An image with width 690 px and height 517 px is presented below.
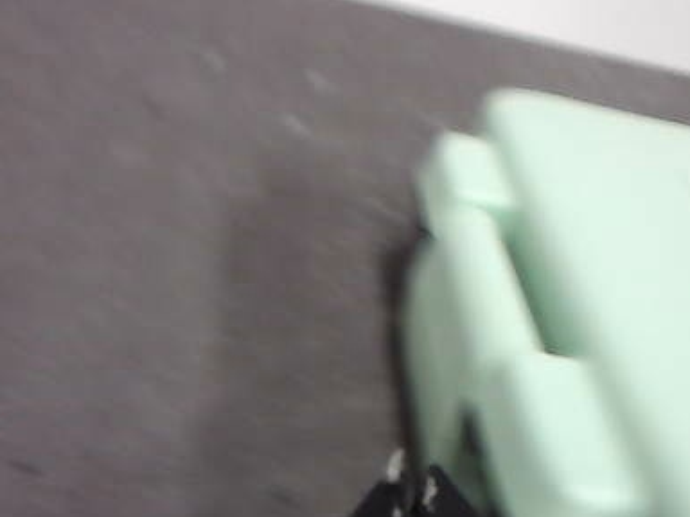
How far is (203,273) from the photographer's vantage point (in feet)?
1.08

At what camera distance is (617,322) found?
8.46 inches

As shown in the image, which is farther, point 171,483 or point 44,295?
point 44,295

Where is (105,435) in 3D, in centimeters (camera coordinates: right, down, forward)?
(-7.2, 5.4, 25.3)

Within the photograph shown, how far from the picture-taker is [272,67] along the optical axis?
0.52 m

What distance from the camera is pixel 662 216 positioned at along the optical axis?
272 mm

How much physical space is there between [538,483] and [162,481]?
0.384 feet

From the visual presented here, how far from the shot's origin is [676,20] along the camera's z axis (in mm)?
715

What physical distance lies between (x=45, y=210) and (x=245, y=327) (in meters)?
0.10

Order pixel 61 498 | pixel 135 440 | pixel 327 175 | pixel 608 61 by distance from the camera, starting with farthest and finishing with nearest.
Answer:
pixel 608 61, pixel 327 175, pixel 135 440, pixel 61 498

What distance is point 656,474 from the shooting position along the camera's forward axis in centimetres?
17.5

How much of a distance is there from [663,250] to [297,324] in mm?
139

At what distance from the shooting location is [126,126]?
16.16 inches

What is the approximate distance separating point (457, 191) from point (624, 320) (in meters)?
0.08

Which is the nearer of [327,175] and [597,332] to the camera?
[597,332]

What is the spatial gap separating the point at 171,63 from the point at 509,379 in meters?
0.34

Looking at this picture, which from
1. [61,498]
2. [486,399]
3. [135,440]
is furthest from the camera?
[135,440]

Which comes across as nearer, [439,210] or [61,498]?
[61,498]

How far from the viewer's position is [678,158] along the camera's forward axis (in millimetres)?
318

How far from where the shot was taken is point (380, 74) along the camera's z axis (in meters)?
0.55

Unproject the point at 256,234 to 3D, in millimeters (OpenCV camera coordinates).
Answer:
(-39, -10, 362)

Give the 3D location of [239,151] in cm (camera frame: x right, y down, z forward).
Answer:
(-5.2, -5.3, 41.8)

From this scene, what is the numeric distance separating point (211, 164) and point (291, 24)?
225 mm
